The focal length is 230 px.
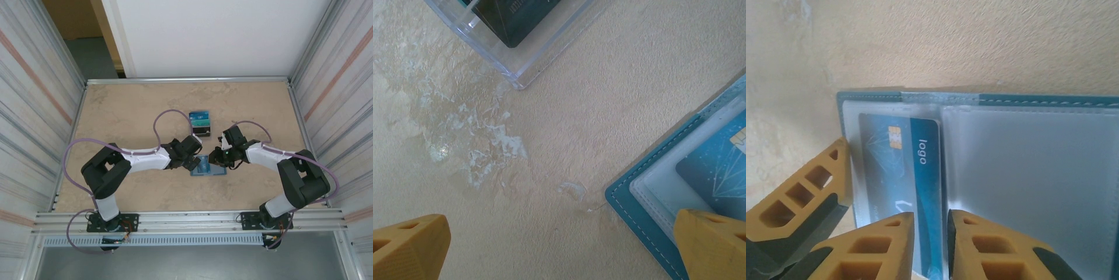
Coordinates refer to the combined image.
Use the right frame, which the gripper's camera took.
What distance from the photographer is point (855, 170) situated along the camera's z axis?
0.153 metres

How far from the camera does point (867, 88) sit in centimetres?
13.3

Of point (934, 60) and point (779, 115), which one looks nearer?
point (934, 60)

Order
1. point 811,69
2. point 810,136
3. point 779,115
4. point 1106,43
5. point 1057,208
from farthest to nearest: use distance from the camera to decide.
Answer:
1. point 779,115
2. point 810,136
3. point 811,69
4. point 1057,208
5. point 1106,43

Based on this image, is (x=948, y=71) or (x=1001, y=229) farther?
(x=948, y=71)

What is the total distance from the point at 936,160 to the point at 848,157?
0.179ft

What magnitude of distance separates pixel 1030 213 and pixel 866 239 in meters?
0.064

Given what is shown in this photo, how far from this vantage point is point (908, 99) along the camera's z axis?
4.47 inches

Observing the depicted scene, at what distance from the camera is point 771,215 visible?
9.8 centimetres

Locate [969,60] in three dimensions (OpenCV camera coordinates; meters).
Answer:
(0.015, -0.031, 0.091)

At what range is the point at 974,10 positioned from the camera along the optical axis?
8.5 cm

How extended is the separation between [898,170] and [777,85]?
157mm

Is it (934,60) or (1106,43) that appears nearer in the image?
(1106,43)

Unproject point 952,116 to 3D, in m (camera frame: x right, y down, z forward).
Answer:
(0.009, -0.010, 0.101)

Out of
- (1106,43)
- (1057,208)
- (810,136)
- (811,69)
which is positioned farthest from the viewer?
(810,136)

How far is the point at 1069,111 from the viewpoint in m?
0.073

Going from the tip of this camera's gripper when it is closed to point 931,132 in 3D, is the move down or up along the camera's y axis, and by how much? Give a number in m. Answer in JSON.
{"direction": "up", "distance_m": 0.037}

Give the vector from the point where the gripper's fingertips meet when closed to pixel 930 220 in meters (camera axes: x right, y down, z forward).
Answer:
(-0.001, 0.008, 0.024)

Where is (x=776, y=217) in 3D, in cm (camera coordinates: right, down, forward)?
(-6.8, 3.5, 10.0)

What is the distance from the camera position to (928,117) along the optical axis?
0.354ft

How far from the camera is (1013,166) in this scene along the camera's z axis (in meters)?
0.092

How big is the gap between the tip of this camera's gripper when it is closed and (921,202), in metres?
0.027

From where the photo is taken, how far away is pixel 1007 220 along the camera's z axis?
0.101 m

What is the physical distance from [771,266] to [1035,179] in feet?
0.353

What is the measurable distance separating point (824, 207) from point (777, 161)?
199 millimetres

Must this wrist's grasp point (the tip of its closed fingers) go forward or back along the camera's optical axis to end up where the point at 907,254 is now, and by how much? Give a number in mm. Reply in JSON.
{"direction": "back", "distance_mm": 18}

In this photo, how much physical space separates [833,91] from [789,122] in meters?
0.089
